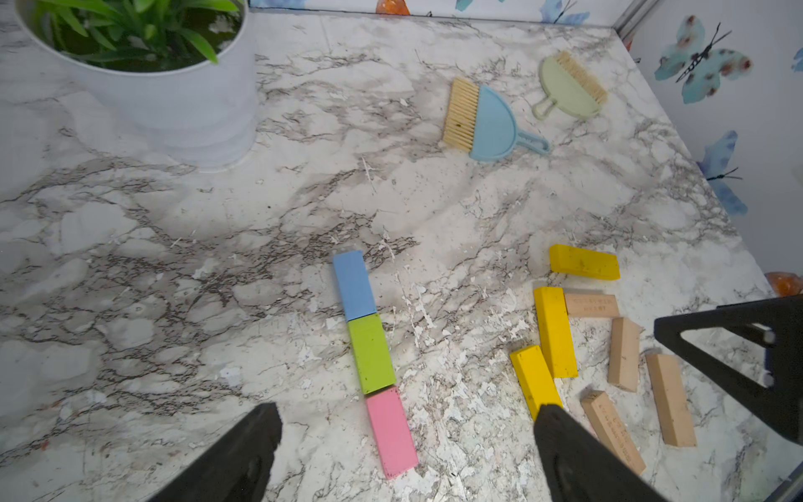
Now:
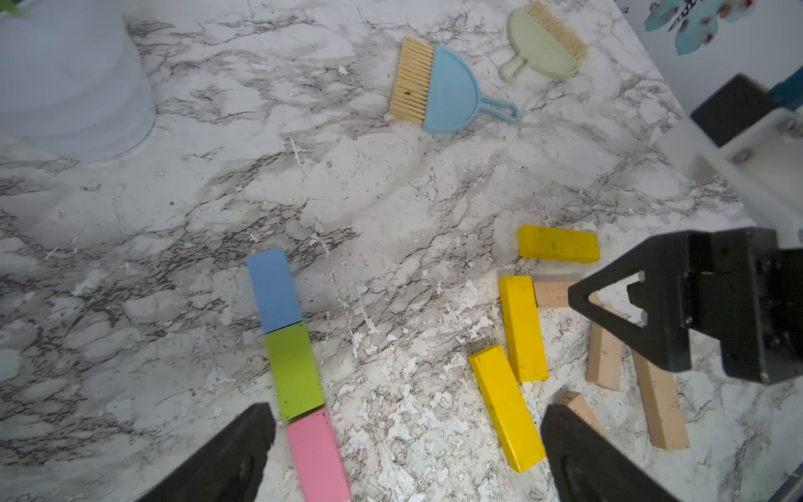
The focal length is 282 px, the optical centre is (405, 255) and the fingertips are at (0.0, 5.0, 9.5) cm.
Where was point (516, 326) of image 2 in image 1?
[550, 329]
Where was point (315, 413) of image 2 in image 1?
[389, 390]
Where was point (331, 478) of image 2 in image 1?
[402, 445]
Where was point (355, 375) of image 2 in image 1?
[417, 362]
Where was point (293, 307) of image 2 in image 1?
[370, 301]
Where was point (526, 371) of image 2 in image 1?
[559, 369]
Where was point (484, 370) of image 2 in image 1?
[524, 365]
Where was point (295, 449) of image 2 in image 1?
[372, 418]
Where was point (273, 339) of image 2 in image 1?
[354, 326]
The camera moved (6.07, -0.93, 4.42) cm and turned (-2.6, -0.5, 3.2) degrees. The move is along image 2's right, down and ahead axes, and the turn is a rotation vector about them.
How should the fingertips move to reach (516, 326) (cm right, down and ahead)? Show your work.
Same point in image 1: (550, 329)
Lens distortion: small
Corrected for the turn = (550, 329) rotated by (2.6, 0.5, -3.2) degrees = (555, 308)
Shift in x = 555 - 516 = 39 px
Pixels from centre = 555 - 405 = 150 px
Depth = (focal length * move right - pixels from centre * move ahead) / shift = (282 * 6.07 - 150 * 4.42) / 39 = (1711.74 - 663) / 39 = 1048.74 / 39 = 26.9 cm
Right of the camera ~ 10.6 cm
Down from the camera ~ 6.3 cm
From the fingertips = (right, down, depth) - fingertips = (10.6, 6.3, 26.9) - (0.0, 5.0, 9.5) = (10.6, 1.3, 17.4) cm
Between the fingers? no
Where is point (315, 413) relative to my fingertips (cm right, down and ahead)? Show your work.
Same point in image 1: (389, 390)
Lens distortion: small
Corrected for the turn = (389, 390) rotated by (2.6, 0.5, -3.2) degrees = (399, 375)
Shift in x = 399 - 315 = 84 px
Pixels from centre = 399 - 405 = -6 px
Depth = (focal length * move right - pixels from centre * move ahead) / shift = (282 * 6.07 - (-6) * 4.42) / 84 = (1711.74 - (-26.52)) / 84 = 1738.26 / 84 = 20.7 cm
Right of the camera ~ -6.6 cm
Down from the camera ~ 10.8 cm
From the fingertips = (right, down, depth) - fingertips = (-6.6, 10.8, 20.7) - (0.0, 5.0, 9.5) = (-6.6, 5.8, 11.2) cm
Between the fingers? no
